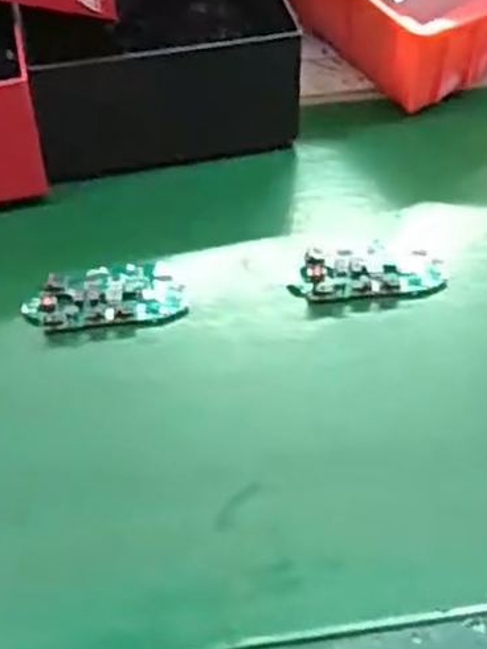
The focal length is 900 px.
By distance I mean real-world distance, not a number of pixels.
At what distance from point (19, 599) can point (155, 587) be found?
6.5 centimetres

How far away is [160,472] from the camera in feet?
1.585

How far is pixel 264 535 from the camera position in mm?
456

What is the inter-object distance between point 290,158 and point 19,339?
0.241 m

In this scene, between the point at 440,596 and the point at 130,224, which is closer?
the point at 440,596

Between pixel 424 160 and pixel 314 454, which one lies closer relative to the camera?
pixel 314 454

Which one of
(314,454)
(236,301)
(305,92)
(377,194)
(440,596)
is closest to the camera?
(440,596)

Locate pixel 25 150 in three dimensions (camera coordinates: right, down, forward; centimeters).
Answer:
(-14.3, -11.4, 58.3)

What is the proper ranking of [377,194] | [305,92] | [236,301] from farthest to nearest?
[305,92], [377,194], [236,301]

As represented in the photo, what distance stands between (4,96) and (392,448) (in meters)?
0.316

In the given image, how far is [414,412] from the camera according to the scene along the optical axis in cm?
51.0

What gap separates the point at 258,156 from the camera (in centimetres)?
64.6

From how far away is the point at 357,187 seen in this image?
63.5cm

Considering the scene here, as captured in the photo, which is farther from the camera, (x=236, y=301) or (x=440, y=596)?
(x=236, y=301)

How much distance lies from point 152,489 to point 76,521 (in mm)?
42

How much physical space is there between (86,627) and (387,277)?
0.882 feet

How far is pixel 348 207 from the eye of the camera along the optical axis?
61.3 cm

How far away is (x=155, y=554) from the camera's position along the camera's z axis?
452mm

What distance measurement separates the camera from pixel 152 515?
1.532 feet

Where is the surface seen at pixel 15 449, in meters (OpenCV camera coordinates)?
(-0.125, 0.068, 0.496)

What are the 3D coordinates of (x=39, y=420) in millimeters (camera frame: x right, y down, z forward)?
(-114, 53, 508)

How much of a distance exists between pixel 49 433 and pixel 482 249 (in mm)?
294

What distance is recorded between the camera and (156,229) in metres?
0.618
